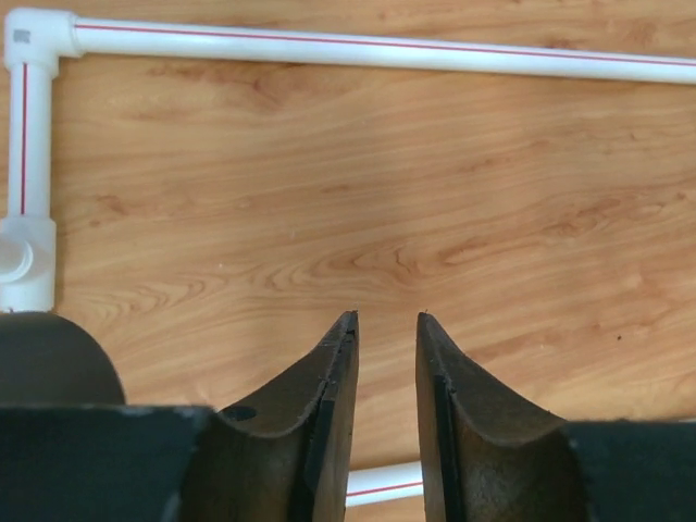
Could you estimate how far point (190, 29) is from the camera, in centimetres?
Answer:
41.2 cm
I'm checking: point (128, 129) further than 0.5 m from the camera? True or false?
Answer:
false
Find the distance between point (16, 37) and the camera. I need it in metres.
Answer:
0.377 m
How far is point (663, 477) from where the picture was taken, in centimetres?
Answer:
3.0 cm
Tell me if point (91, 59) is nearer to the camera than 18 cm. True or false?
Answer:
false
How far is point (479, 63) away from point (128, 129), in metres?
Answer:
0.325 m
